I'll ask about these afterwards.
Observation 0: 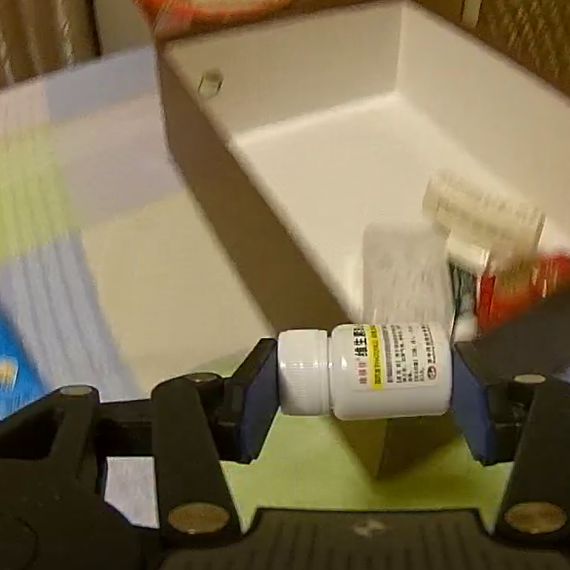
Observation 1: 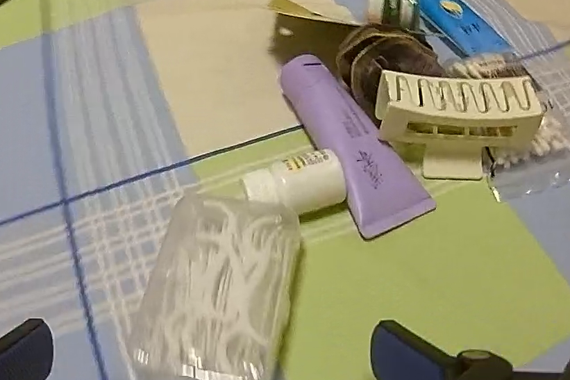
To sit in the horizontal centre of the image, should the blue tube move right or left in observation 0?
Right
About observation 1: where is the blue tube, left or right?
Right
